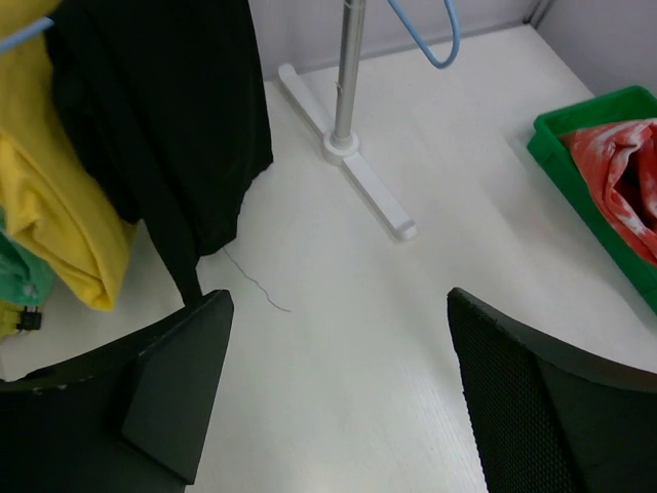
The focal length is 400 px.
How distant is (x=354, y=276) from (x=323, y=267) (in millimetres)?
44

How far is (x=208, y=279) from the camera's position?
52.9 cm

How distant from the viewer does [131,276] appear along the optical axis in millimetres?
520

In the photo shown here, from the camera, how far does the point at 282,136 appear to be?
646 mm

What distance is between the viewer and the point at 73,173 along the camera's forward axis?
27.7cm

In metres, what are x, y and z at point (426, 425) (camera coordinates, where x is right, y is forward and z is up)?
(0.111, 0.477, -0.213)

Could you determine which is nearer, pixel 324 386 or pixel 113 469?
pixel 113 469

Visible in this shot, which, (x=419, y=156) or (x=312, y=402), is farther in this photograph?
(x=419, y=156)

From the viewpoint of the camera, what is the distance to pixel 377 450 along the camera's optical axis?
45.9cm

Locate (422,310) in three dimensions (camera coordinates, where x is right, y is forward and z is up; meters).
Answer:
(0.119, 0.539, -0.085)

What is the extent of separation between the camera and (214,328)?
5.14 inches

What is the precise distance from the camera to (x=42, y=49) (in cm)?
25.3

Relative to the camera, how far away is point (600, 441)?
0.061m

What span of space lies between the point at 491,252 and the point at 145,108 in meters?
0.489

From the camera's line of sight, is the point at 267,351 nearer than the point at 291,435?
No

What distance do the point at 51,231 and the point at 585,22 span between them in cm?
96.4

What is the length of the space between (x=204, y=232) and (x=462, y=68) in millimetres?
603

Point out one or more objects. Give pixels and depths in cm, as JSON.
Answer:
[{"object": "black trousers", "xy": [176, 135], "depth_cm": 32.2}]
